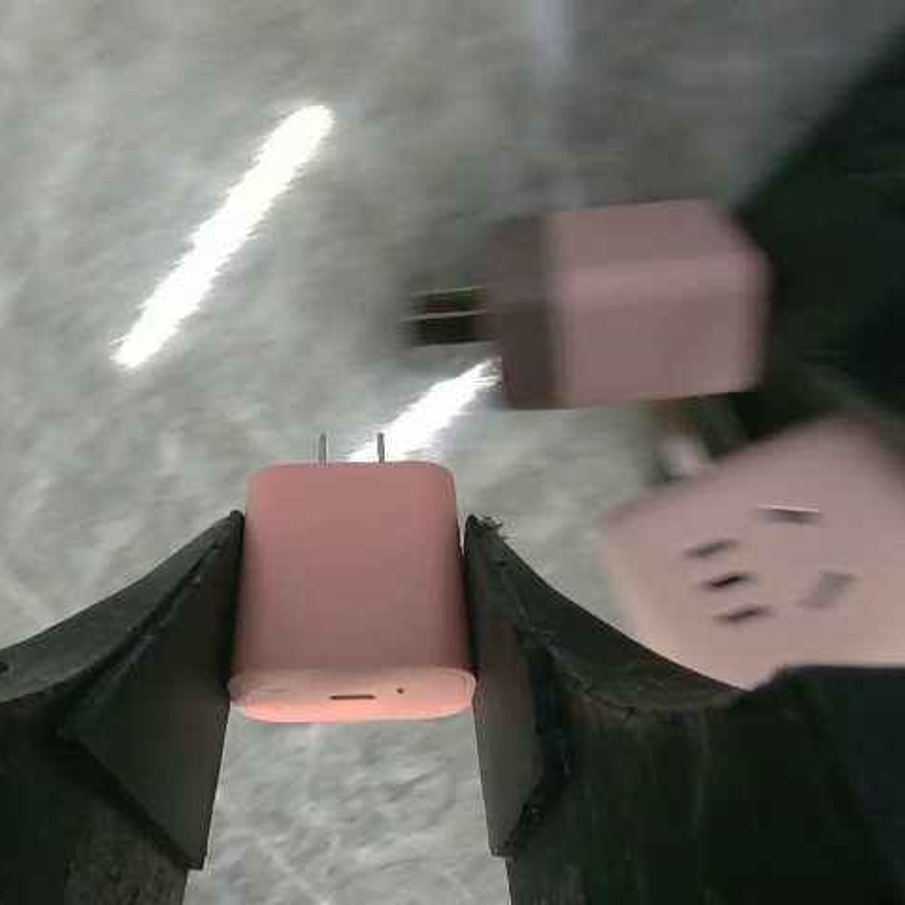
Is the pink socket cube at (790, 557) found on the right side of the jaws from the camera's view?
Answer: yes
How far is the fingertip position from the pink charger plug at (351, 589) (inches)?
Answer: 1.0
